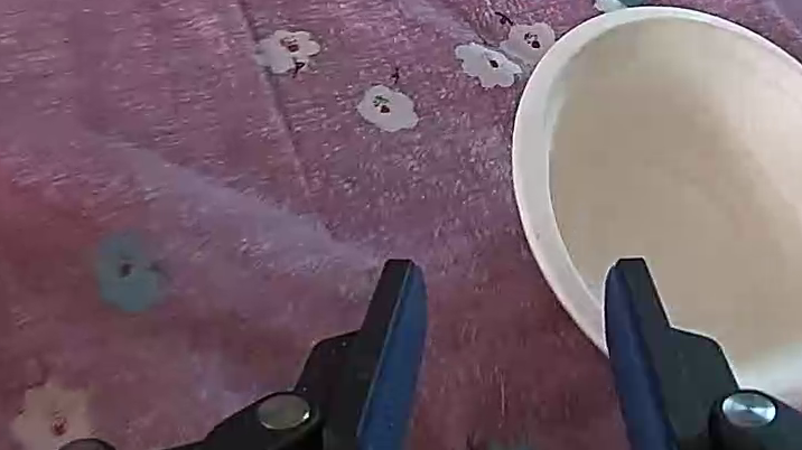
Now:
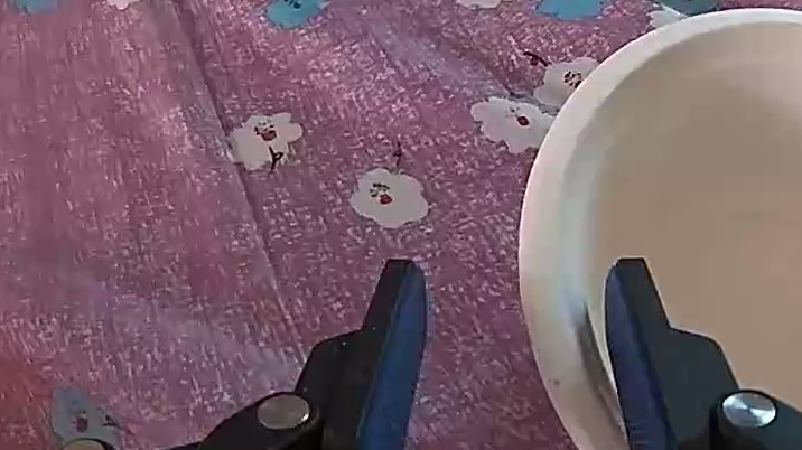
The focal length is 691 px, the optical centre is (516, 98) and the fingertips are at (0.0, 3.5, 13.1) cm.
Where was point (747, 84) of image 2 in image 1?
[672, 69]
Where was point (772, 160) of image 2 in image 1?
[684, 132]
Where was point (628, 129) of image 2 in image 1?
[579, 89]
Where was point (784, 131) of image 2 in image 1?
[695, 111]
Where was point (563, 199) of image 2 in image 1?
[537, 141]
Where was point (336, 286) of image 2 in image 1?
[345, 171]
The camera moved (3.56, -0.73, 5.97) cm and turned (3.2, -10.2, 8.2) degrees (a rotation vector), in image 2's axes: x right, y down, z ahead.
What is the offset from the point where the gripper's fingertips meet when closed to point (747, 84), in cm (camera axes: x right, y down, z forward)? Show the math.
In image 1: (672, 69)
Lens distortion: too large to triangulate
Depth ≈ 14.2 cm
Right of the camera ≈ 4.9 cm
Down from the camera ≈ -0.3 cm
From the fingertips = (right, down, depth) - fingertips = (4.9, -0.3, 14.2) - (0.0, 3.5, 13.1) = (4.9, -3.8, 1.1) cm
Is that point where the fingertips would close? no
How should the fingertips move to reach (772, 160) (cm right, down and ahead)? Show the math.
In image 1: (684, 132)
Lens distortion: too large to triangulate
Depth ≈ 14.6 cm
Right of the camera ≈ 5.7 cm
Down from the camera ≈ 1.4 cm
From the fingertips = (right, down, depth) - fingertips = (5.7, 1.4, 14.6) - (0.0, 3.5, 13.1) = (5.7, -2.1, 1.5) cm
Is that point where the fingertips would close? no
